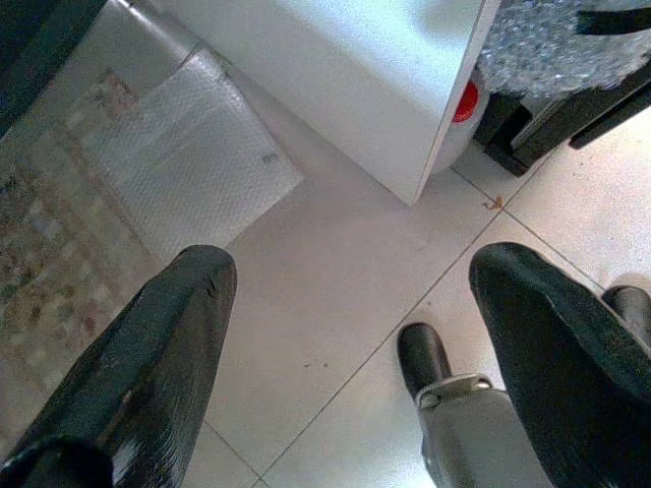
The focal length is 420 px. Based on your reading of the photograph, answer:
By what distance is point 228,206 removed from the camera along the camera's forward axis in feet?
2.28

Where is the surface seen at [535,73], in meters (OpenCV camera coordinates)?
(0.105, -0.084, 0.210)

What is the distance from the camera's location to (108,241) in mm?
726

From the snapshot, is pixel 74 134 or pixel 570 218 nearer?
pixel 570 218

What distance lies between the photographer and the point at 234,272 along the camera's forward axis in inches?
4.01

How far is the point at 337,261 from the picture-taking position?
662 millimetres

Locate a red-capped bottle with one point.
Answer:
[462,106]

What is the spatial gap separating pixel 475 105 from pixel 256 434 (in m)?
0.57

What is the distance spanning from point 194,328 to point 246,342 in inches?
24.79

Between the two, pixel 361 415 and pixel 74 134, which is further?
pixel 74 134

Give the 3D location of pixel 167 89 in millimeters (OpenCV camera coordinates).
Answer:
(-284, -261, 727)

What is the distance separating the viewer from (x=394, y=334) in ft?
2.11

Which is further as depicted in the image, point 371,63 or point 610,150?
point 610,150

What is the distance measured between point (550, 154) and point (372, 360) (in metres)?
0.41

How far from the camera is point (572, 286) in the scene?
0.07m

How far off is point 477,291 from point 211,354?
66mm

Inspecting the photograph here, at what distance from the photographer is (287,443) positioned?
25.67 inches

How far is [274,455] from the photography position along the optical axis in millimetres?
654
